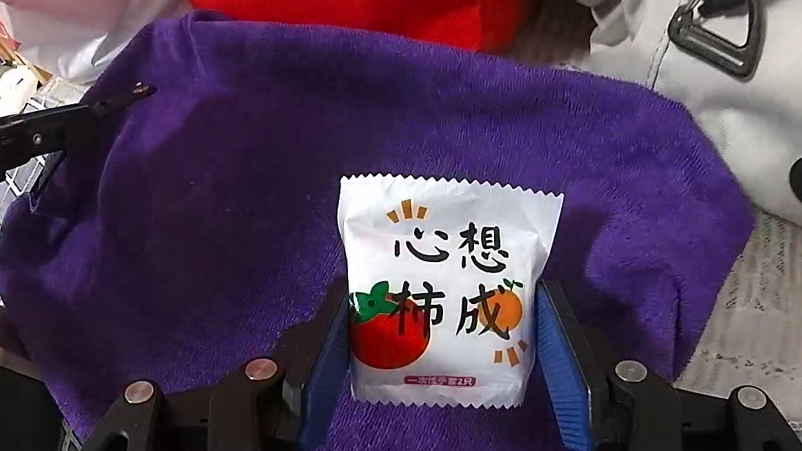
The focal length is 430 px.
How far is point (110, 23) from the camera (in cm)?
22.5
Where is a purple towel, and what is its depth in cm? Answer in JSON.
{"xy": [217, 234], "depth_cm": 17.5}
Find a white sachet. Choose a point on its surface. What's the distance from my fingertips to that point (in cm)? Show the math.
Where the fingertips would meet: at (450, 297), depth ~ 12.9 cm
White sachet: at (446, 294), depth ~ 10.7 cm
Forward = object depth - fingertip depth = 10.7 - 12.9 = -2.2 cm
Right of the fingertips ~ -0.1 cm
Down from the fingertips ~ -0.7 cm
Distance = sqrt(forward**2 + right**2 + down**2) = sqrt((-2.2)**2 + (-0.1)**2 + (-0.7)**2) = 2.3 cm
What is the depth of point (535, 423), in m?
0.119
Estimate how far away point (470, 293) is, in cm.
10.8
